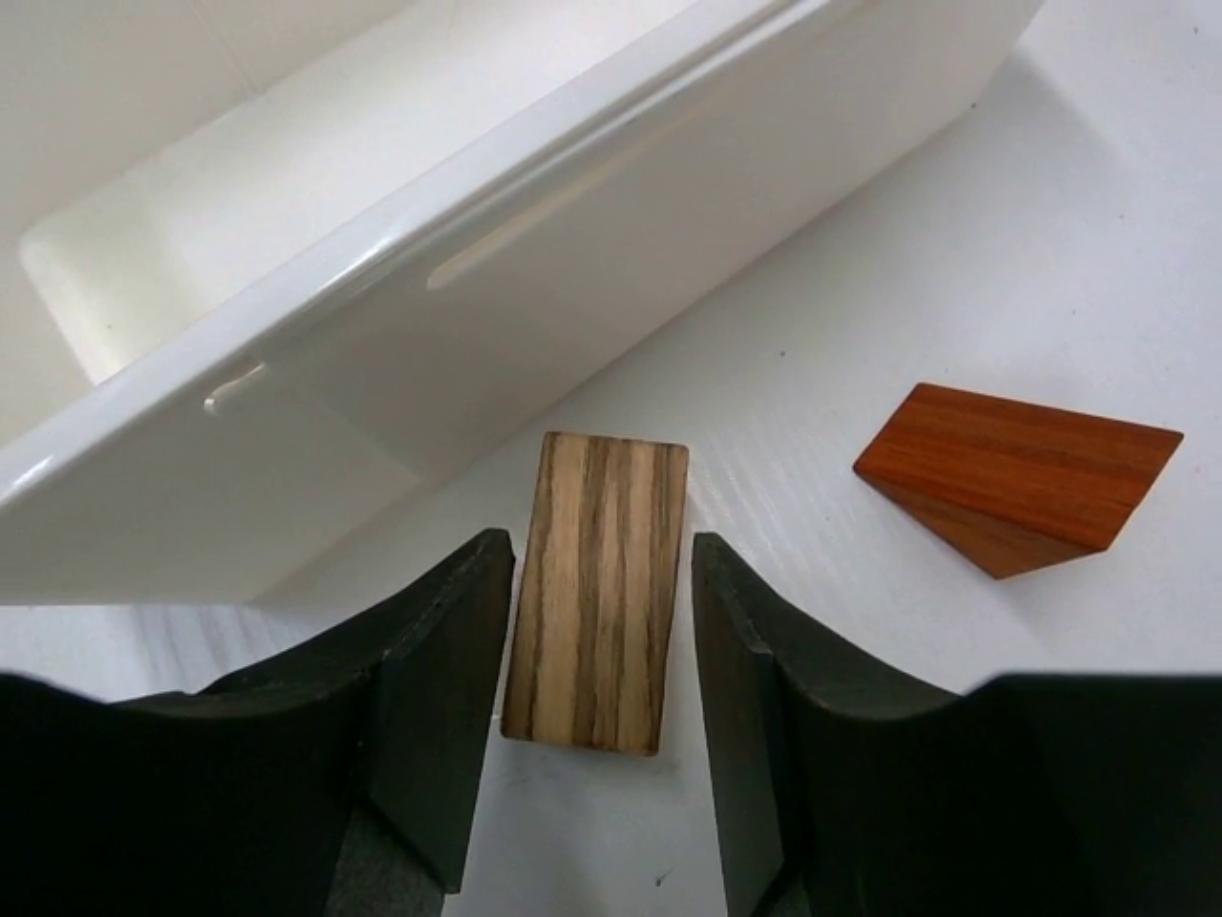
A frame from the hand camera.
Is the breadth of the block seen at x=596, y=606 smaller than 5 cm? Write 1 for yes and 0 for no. 1
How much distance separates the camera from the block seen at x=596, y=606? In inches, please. 5.2 in
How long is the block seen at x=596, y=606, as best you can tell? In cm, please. 5.4 cm
